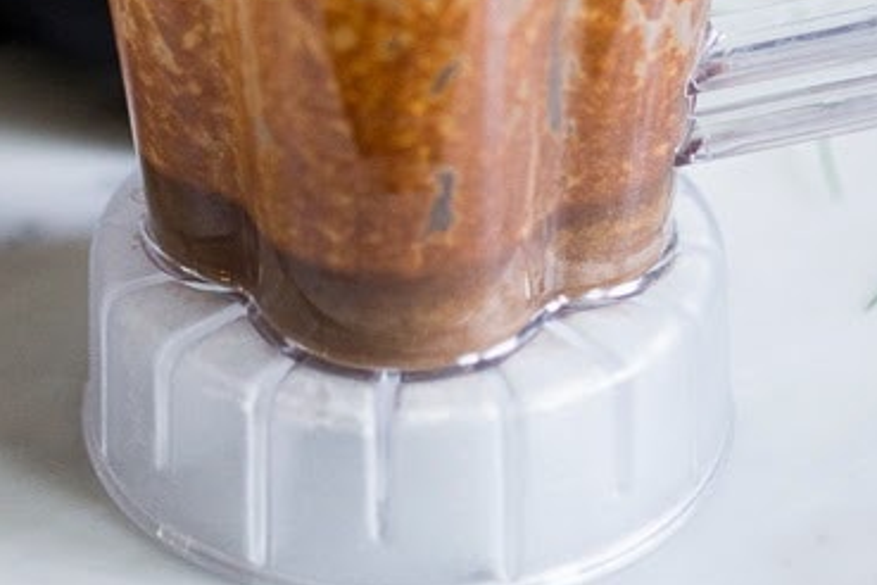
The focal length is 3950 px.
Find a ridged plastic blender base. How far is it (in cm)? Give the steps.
Position in the image: (407, 438)
Edge pixels: (84, 424), (726, 438)
Size in pixels = √((726 − 84)² + (438 − 424)²) = 642 px
True size ≈ 12.9 cm
Depth = focal length × true size / size in pixels = 3950 × 12.9 / 642 = 79.4 cm
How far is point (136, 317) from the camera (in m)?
0.81
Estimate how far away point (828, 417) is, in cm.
84.6
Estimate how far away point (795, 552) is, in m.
0.80
